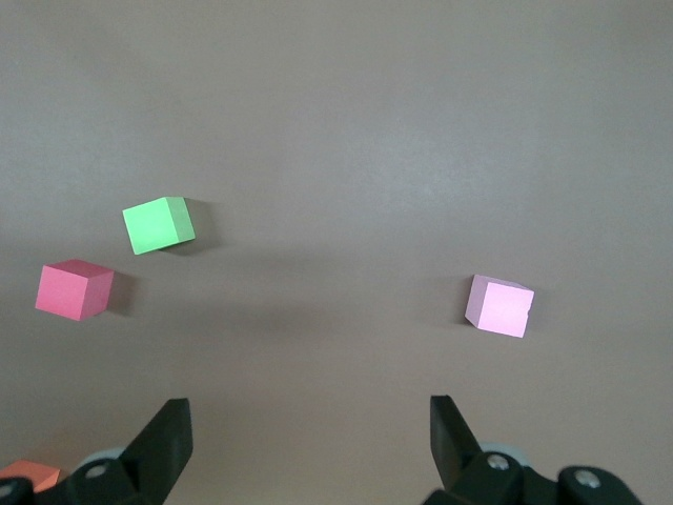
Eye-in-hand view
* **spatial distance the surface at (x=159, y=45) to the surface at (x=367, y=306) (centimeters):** 44.9
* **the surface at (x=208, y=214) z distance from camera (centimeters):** 56.3
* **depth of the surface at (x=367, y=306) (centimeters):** 57.4
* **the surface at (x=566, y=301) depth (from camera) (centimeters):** 56.7
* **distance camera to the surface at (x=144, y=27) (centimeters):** 53.3
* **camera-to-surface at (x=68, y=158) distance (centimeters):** 55.7
